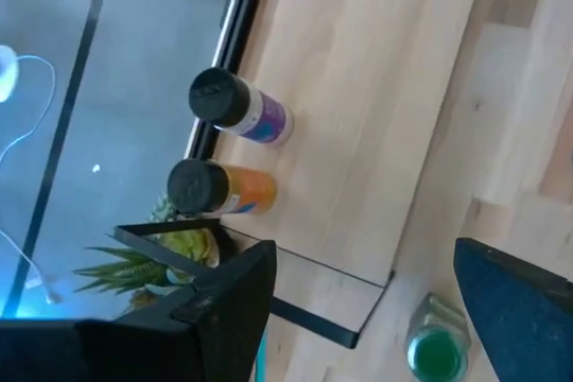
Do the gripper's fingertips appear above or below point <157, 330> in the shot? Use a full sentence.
In the shot, the gripper's fingertips are above point <157, 330>.

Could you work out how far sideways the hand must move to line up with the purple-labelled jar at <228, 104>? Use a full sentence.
The TCP must translate sideways to align with the purple-labelled jar at <228, 104>, by 3.5 inches to the left.

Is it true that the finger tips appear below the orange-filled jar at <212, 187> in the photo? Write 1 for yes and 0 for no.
1.

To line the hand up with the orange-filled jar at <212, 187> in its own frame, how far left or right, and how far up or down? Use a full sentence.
The in-plane displacement from the gripper axis to the orange-filled jar at <212, 187> amounts to 4.1 inches to the left and 1.2 inches down.

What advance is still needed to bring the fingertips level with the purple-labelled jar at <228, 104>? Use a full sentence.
Along where the gripper points, the separation between its tips and the purple-labelled jar at <228, 104> is 6.9 inches.

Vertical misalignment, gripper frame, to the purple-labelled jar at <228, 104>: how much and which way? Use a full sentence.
Seen from the wrist camera, the purple-labelled jar at <228, 104> sits off the gripper axis vertically, at 1.2 inches up.

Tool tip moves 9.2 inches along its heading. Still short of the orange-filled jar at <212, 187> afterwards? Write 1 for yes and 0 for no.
0

